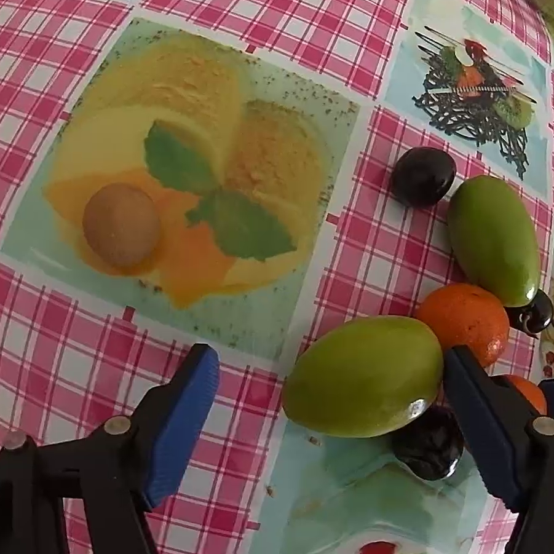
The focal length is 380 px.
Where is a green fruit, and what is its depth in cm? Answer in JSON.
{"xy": [368, 377], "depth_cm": 10.6}
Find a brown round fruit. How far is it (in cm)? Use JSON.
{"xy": [122, 230], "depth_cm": 10.1}
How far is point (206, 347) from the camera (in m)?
0.10
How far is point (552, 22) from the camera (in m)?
0.25
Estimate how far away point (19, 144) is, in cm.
10.7
